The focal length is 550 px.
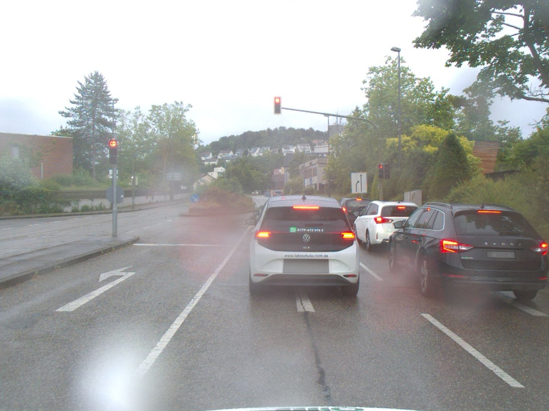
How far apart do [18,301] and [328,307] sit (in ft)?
15.1

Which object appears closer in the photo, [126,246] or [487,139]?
[126,246]

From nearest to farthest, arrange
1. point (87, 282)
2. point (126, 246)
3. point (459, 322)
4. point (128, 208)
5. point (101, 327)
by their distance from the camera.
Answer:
point (101, 327), point (459, 322), point (87, 282), point (126, 246), point (128, 208)

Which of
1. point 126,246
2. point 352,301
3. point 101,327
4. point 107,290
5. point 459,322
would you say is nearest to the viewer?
point 101,327

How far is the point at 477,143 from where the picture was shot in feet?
206

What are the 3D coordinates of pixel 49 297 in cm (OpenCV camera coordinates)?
(-338, 132, 847)

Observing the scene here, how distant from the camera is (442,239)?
8.23m

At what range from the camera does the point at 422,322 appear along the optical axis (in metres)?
7.13

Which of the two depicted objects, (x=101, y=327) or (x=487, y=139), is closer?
(x=101, y=327)

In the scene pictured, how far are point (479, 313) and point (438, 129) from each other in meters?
45.6

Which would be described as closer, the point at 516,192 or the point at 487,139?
the point at 516,192

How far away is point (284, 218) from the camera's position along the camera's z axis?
8.33 meters

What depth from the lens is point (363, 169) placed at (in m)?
48.5

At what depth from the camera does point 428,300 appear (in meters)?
8.49

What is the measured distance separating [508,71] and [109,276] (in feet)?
45.2

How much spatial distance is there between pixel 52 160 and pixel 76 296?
78113 millimetres

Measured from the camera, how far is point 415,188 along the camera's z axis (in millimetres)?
31454

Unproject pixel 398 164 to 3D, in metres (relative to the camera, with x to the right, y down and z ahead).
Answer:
(7.88, -2.48, 34.81)

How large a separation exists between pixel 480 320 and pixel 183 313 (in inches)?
158

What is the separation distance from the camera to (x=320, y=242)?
8306mm

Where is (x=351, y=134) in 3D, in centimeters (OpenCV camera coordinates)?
(824, -728, 5900)

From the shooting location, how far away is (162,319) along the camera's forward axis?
279 inches

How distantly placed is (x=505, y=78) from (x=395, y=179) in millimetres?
17602
